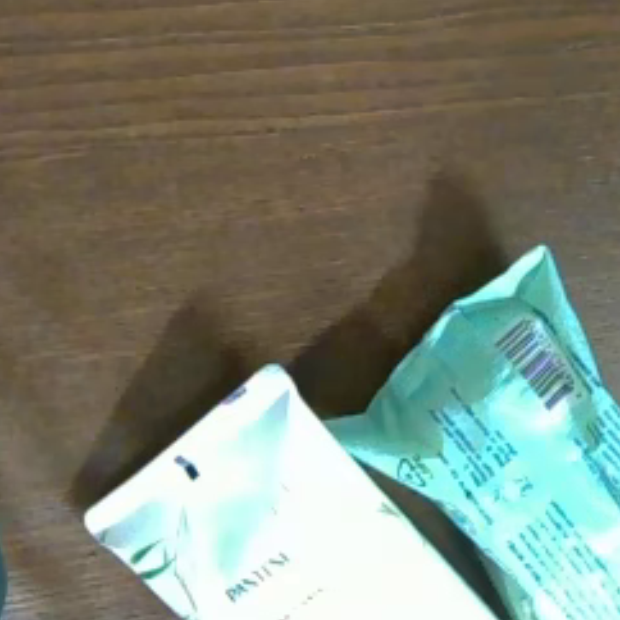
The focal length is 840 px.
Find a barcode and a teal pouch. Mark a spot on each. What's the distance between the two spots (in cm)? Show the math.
Barcode: pixel (529, 349), depth ~ 22.0 cm
Teal pouch: pixel (493, 426), depth ~ 21.5 cm
Difference across the image ~ 2.2 cm
Depth difference = 22.0 - 21.5 = 0.5 cm
Distance = sqrt(difference across the image**2 + depth difference**2) = sqrt(2.2**2 + 0.5**2) = 2.3 cm
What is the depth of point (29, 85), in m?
0.217
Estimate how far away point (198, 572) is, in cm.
22.0
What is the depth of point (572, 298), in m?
0.248
